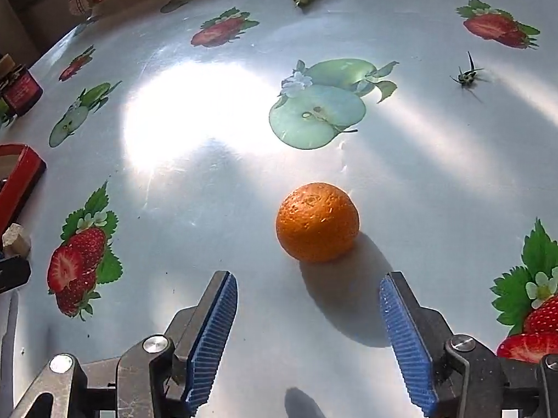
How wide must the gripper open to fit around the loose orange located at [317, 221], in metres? 0.035 metres.
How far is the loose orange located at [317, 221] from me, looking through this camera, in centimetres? 13.1 centimetres.
